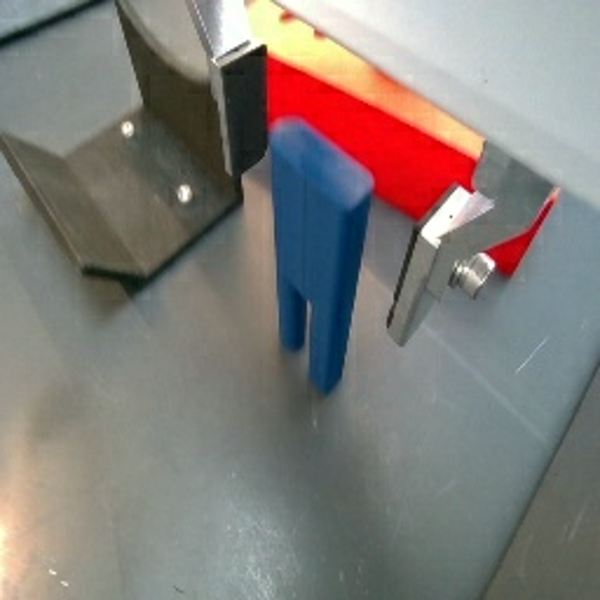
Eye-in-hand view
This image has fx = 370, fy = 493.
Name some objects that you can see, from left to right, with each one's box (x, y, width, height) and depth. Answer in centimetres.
- black metal bracket: [0, 0, 267, 281], 24.8 cm
- red object: [255, 2, 298, 275], 22.7 cm
- blue plastic block: [270, 120, 103, 274], 11.7 cm

